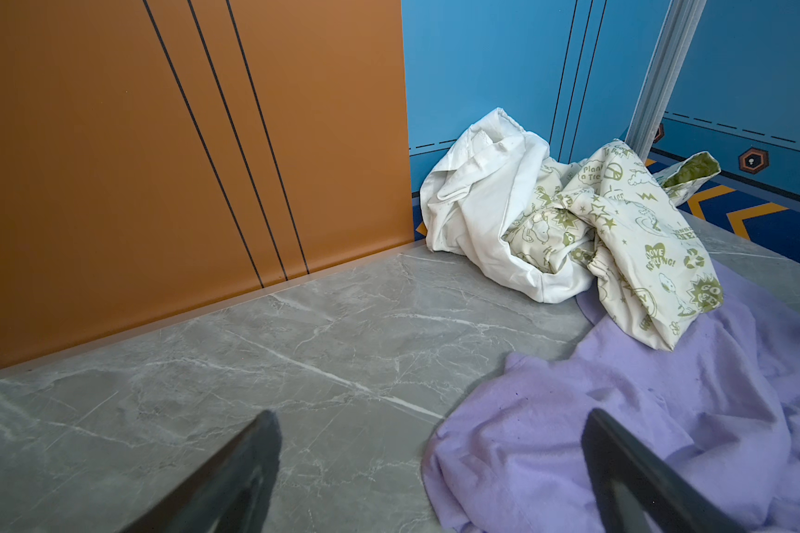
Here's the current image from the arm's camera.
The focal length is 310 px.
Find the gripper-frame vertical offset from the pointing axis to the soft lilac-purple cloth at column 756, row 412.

Down 0.184 m.

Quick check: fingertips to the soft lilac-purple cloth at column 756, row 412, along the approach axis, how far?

Roughly 0.142 m.

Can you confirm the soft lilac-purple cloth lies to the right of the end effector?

Yes.

